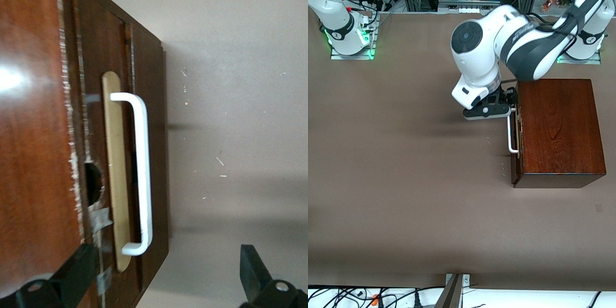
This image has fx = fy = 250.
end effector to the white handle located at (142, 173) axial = 8 centimeters
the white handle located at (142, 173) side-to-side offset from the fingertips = Left 3 centimeters
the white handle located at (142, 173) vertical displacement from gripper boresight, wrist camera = Up 4 centimeters
